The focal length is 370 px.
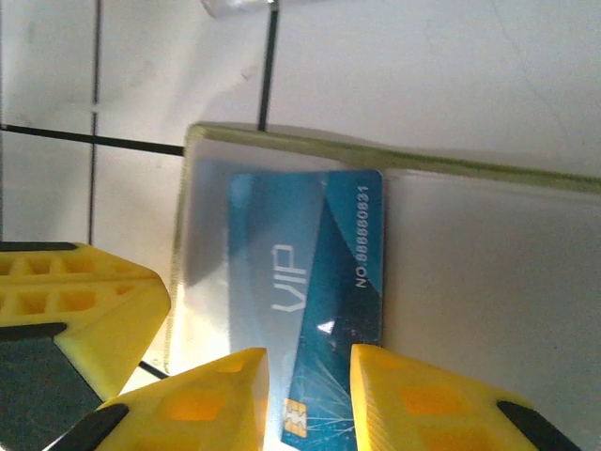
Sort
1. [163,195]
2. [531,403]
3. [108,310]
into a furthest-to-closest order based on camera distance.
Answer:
1. [163,195]
2. [108,310]
3. [531,403]

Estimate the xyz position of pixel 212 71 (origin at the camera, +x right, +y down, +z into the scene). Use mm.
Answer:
(-32, -58, 137)

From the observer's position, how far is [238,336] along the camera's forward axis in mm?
133

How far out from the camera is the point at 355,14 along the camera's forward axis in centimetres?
10.7

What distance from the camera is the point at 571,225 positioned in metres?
0.080

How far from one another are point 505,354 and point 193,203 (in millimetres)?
115

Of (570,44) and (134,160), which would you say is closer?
(570,44)

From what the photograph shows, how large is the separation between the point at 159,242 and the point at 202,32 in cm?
8.6

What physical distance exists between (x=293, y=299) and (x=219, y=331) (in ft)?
0.133

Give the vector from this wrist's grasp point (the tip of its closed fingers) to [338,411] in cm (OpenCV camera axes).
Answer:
(0.9, 2.0, 1.7)

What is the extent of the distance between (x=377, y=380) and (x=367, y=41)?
9.0cm

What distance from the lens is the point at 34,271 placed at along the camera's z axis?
129mm

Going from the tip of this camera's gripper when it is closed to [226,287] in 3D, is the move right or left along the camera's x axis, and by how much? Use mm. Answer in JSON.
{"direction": "left", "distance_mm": 29}

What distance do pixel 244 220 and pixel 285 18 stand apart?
67mm

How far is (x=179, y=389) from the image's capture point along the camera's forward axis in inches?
2.76

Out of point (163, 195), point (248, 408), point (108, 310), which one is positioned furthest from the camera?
point (163, 195)

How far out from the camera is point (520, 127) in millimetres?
89

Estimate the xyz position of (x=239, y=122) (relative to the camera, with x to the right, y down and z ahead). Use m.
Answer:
(-0.021, -0.038, 0.132)

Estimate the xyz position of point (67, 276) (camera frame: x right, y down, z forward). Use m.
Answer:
(-0.079, 0.016, 0.124)

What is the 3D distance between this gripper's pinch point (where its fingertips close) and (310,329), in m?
0.021

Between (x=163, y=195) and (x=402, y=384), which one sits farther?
(x=163, y=195)

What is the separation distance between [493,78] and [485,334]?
6.3 centimetres

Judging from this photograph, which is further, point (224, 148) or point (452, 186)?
point (224, 148)

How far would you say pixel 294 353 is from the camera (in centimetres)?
11.7

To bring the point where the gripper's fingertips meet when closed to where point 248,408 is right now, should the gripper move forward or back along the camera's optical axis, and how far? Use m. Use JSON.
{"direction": "back", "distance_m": 0.025}

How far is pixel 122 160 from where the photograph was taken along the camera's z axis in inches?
6.58

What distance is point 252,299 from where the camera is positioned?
0.419 ft
